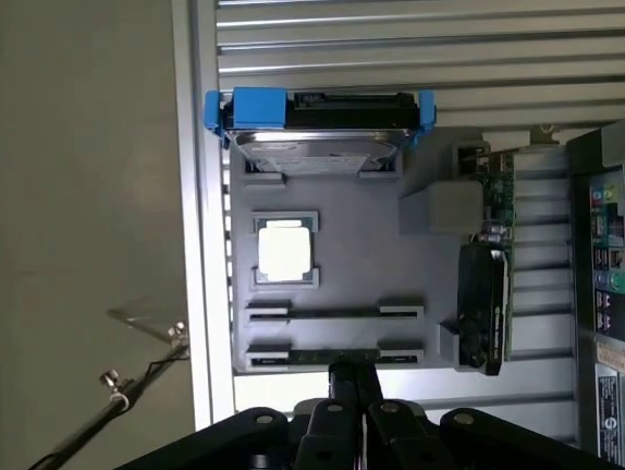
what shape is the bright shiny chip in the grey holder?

Roughly square

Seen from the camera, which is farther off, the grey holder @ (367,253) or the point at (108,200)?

the point at (108,200)

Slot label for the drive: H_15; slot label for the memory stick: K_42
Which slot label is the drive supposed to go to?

The drive should go to slot H_15.

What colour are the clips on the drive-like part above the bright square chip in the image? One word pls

Blue

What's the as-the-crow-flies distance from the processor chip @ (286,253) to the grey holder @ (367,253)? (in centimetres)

approximately 6.9 centimeters

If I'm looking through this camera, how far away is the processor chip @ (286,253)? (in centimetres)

approximately 35.0 centimeters

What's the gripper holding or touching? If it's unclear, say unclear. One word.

Unclear

